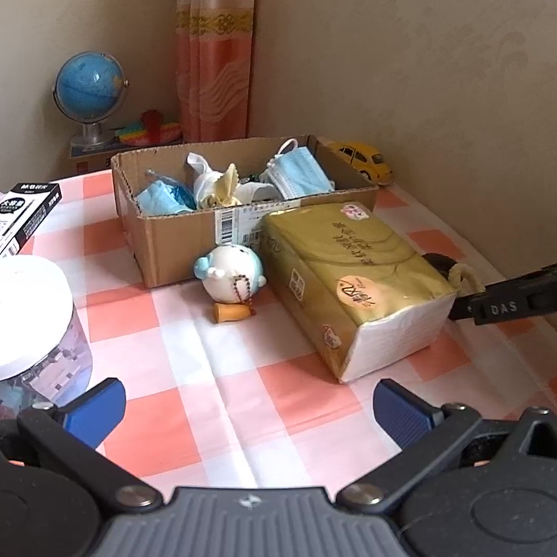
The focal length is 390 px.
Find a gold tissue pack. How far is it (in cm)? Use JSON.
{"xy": [357, 274], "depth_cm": 25.2}
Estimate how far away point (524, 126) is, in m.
0.303
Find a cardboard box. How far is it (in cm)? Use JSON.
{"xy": [171, 248], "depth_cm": 29.3}
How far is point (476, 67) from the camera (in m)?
0.332
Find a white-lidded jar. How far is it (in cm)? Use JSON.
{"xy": [5, 326], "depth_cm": 19.0}
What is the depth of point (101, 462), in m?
0.070
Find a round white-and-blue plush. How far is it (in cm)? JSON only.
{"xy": [228, 280], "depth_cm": 27.8}
